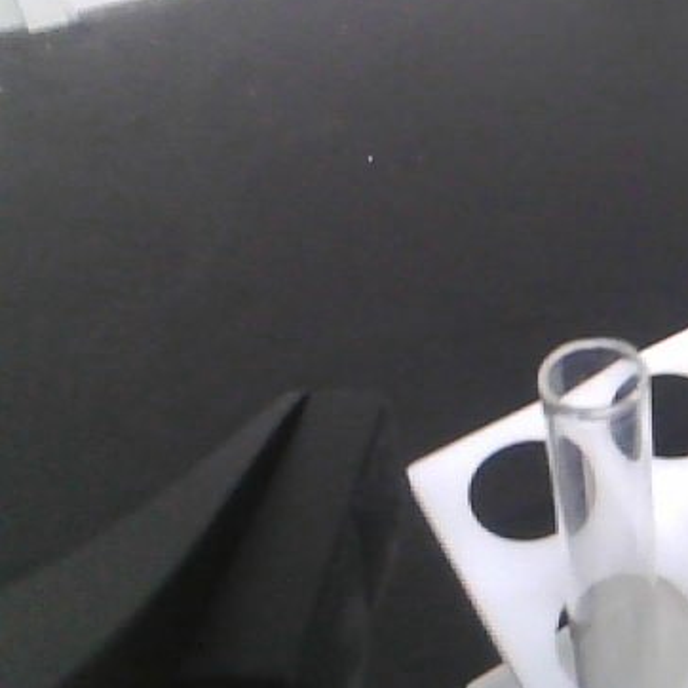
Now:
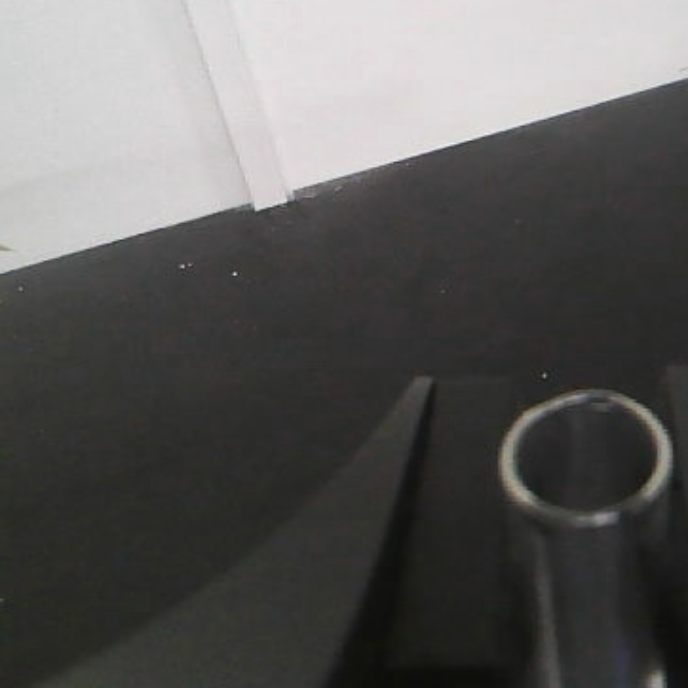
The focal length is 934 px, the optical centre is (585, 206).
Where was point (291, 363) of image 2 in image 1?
[58, 166]
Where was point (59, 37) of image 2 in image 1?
out of view
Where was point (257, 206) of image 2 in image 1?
[31, 23]
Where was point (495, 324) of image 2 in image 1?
[311, 118]
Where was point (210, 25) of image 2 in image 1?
out of view
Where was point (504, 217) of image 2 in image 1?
[328, 26]
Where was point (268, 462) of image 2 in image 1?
[19, 258]
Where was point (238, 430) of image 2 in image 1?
out of view
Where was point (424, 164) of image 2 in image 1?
out of view
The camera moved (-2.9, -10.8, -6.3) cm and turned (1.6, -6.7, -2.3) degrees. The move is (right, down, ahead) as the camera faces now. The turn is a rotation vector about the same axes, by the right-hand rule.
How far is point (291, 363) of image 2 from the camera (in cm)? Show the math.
Same point in image 1: (58, 166)
Lens distortion: small
With the camera's turn undone = (58, 166) rotated by (-1.6, 6.7, 2.3) degrees = (195, 176)
Shift in y = 176 - 363 = -187 px
Pixels from centre = 176 - 206 = -30 px
Depth = (focal length · move down - pixels from centre · move ahead) / shift = (934 · (-10.8) - (-30) · (-6.3)) / (-187) = (-10087.2 - 189) / (-187) = -10276.2 / (-187) = 55.0 cm
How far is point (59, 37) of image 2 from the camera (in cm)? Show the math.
Same point in image 1: out of view, so can't triangulate
Depth by eye ≈ 59.5 cm
